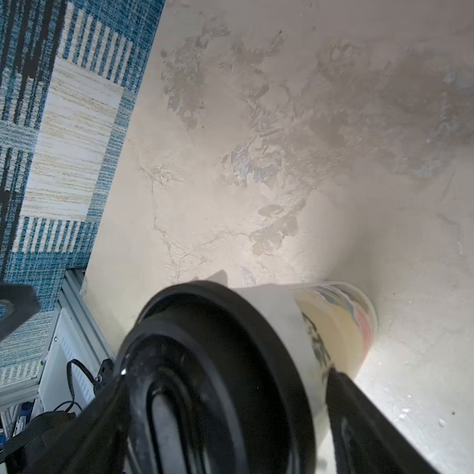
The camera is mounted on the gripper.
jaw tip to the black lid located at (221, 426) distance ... 1cm
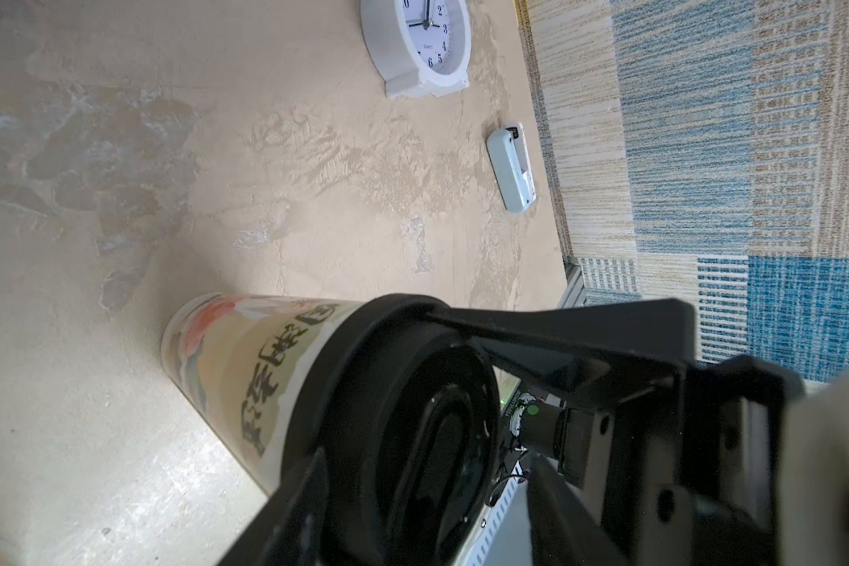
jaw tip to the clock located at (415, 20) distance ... 32cm
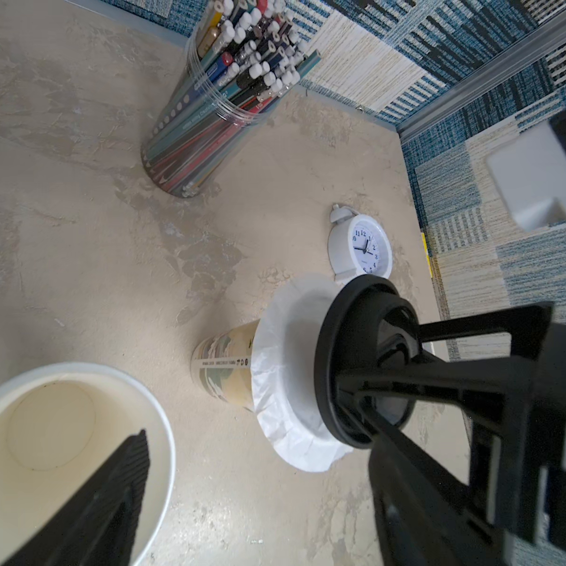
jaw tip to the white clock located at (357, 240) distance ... 44cm
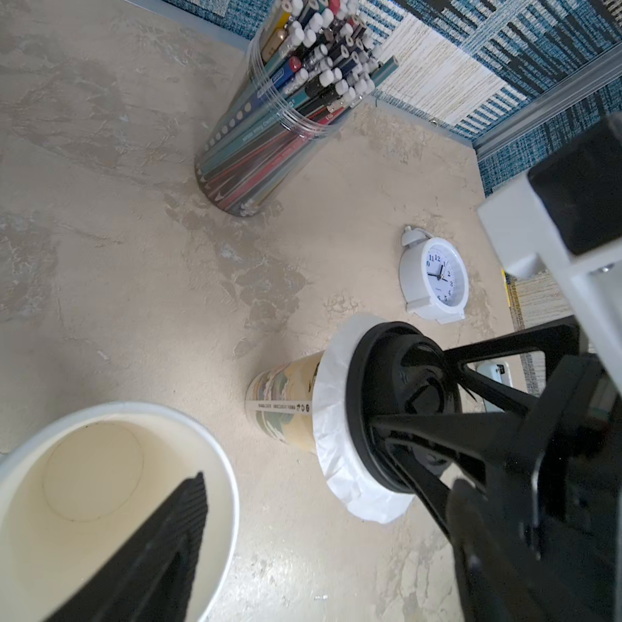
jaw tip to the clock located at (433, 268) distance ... 44cm
